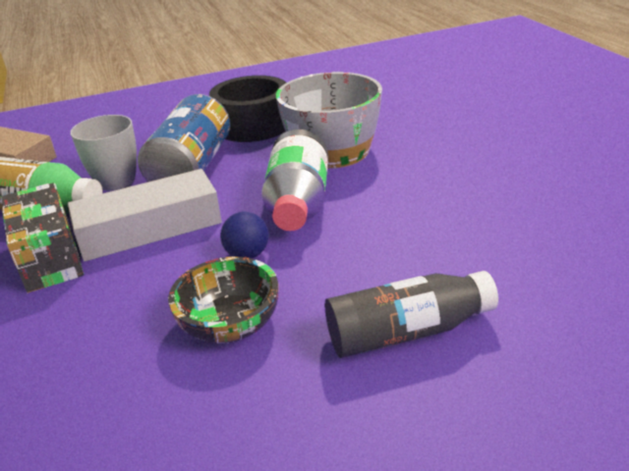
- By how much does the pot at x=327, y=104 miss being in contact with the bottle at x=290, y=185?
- about 11 mm
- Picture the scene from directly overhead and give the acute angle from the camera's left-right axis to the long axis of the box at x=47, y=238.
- about 64°
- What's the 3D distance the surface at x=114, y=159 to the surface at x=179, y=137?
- about 77 mm
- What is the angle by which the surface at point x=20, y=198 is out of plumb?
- about 90°
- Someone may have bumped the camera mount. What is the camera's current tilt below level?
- about 34°
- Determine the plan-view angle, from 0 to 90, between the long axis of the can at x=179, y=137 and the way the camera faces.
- about 13°
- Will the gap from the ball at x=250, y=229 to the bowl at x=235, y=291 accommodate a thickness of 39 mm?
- nope
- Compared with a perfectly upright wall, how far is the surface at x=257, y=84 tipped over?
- about 0°
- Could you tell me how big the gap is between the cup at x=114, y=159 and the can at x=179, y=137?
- about 14 mm
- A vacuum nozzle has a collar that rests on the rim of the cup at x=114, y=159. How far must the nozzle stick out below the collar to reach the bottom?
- about 63 mm
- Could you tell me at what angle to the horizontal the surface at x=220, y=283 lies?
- about 59°
